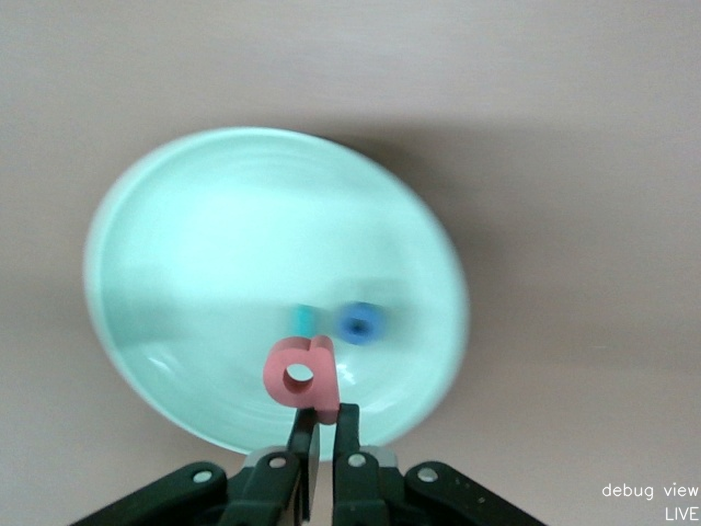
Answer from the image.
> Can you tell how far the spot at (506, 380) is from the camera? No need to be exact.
Approximately 0.26 meters.
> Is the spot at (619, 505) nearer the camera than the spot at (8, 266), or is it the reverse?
The spot at (8, 266).
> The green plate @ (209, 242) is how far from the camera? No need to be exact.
Approximately 0.23 meters.
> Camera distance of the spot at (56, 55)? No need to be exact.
Approximately 0.20 meters.
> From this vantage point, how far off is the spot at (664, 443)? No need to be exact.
Approximately 0.27 meters.
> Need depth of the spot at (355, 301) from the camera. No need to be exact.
Approximately 0.24 meters.
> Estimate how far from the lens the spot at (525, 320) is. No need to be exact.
Approximately 0.24 meters.
